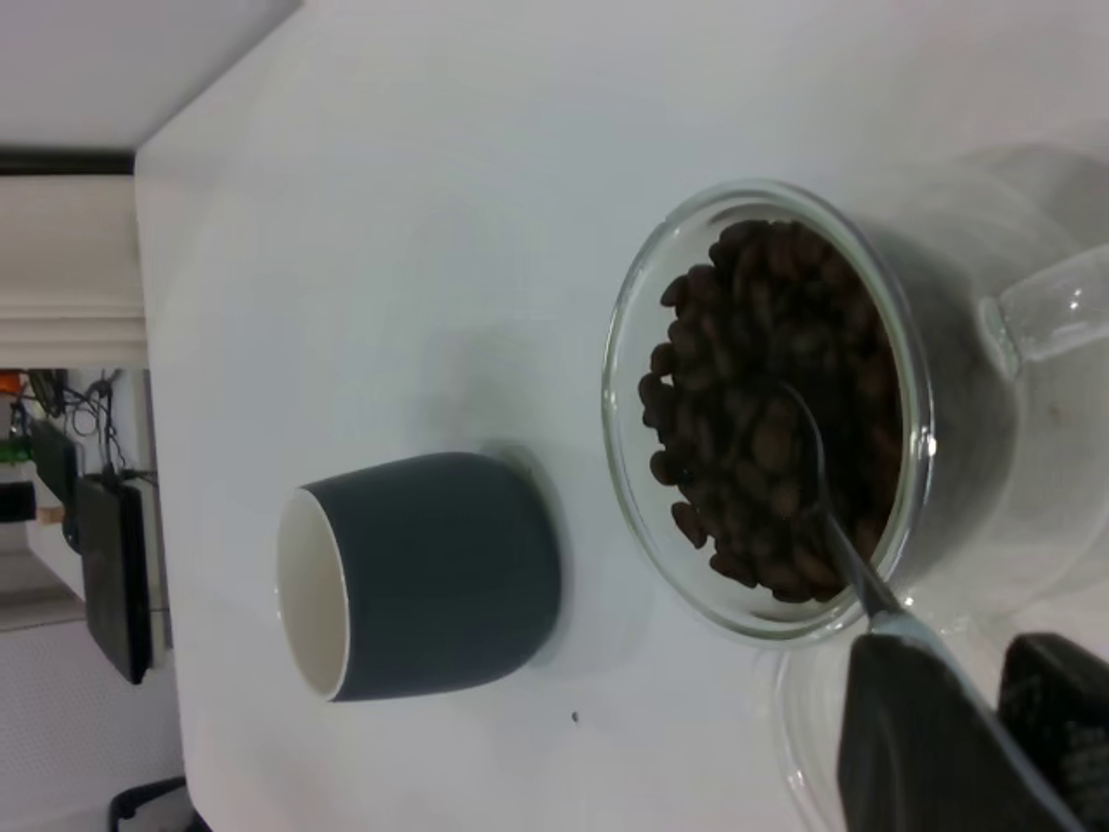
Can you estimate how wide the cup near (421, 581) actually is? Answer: Just about 11.1 cm.
